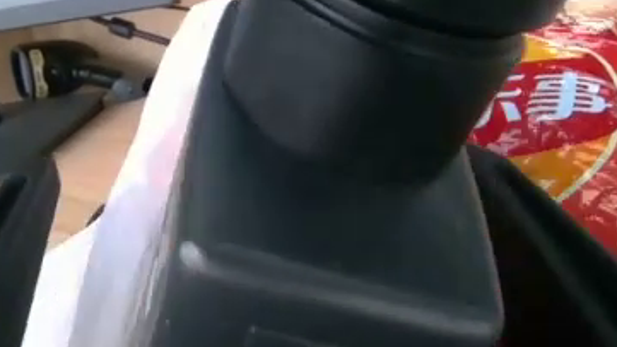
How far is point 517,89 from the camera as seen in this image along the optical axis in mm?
147

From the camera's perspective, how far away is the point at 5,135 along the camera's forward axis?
470mm

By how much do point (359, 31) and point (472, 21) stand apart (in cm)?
1.2

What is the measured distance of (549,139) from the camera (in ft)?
0.447

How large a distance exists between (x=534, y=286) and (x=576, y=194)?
0.035 meters

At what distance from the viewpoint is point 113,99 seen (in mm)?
548

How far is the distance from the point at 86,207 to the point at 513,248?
0.307 meters

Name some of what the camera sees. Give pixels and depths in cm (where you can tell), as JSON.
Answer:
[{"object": "dark bottle", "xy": [359, 178]}, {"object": "white bag", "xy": [135, 228]}, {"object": "red chips", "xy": [605, 178], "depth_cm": 12.6}]

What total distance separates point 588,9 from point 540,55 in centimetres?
3.7

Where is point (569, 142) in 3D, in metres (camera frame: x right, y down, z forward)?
(0.057, -0.006, 0.134)

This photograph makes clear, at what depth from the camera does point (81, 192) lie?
37.4 cm

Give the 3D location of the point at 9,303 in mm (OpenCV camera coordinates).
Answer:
(-51, 23, 89)

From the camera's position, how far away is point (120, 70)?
581mm

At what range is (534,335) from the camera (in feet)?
0.313

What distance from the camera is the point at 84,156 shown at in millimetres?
434
